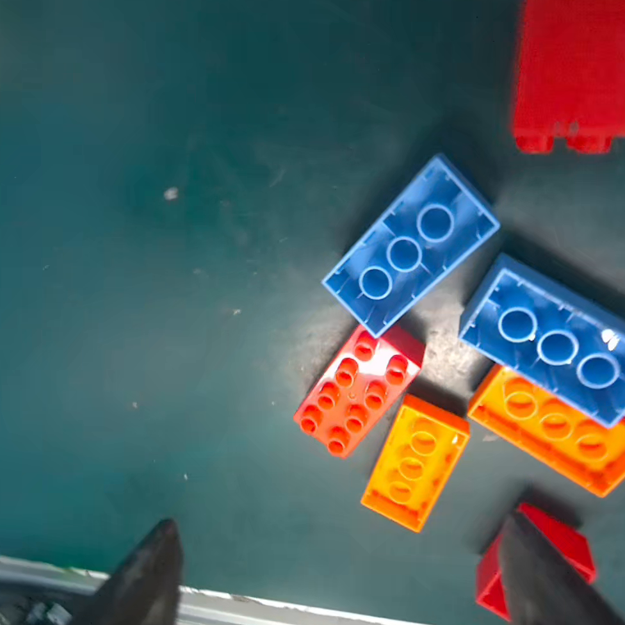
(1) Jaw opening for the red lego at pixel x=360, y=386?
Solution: It measures about 1.2 inches.
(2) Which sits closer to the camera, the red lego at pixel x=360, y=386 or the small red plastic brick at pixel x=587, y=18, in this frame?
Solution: The small red plastic brick is the nearer one.
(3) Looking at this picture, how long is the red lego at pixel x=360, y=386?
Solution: Maybe 2.5 inches.
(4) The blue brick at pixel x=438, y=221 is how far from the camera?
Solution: Close to 6.2 inches.
